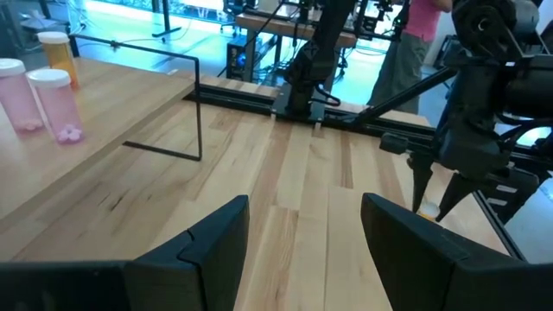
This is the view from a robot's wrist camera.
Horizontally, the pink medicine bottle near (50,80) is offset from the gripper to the left.
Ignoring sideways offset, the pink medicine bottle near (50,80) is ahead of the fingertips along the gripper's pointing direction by 133 millimeters.
